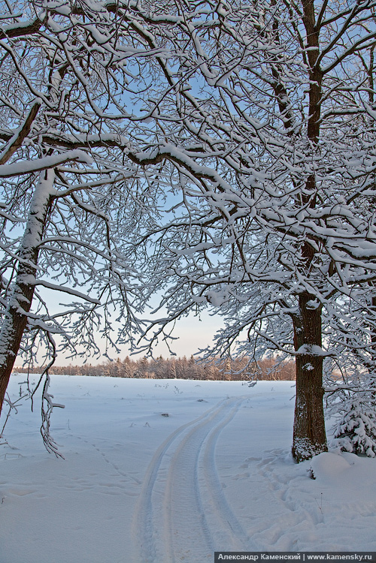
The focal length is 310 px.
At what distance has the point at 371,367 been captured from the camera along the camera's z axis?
696 cm

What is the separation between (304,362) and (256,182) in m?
4.21

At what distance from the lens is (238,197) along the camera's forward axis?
319 centimetres

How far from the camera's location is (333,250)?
395 centimetres

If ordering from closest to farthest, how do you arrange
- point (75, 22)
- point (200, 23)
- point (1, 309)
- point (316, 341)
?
point (75, 22) < point (200, 23) < point (1, 309) < point (316, 341)

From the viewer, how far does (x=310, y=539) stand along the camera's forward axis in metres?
3.54

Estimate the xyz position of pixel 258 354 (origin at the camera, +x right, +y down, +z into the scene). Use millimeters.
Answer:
(1891, 1972, 8453)

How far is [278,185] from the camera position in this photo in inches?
186

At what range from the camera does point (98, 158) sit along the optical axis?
3777mm

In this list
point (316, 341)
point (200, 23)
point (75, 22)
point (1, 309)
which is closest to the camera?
point (75, 22)

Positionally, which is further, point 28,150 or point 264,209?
point 28,150

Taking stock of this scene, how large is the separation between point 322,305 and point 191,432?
20.4 ft

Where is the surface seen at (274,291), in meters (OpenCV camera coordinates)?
(1.56, 0.18, 5.63)

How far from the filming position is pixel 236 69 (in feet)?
12.7

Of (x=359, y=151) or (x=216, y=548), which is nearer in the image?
(x=216, y=548)

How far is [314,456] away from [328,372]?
11.5 feet

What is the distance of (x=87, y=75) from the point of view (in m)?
3.67

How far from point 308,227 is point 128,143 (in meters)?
2.23

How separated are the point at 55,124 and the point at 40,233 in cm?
205

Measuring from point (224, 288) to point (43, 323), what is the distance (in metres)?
2.58

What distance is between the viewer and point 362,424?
20.3ft

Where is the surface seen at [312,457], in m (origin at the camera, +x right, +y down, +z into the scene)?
(2.25, 3.19, 5.68)

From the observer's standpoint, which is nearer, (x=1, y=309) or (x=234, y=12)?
(x=234, y=12)
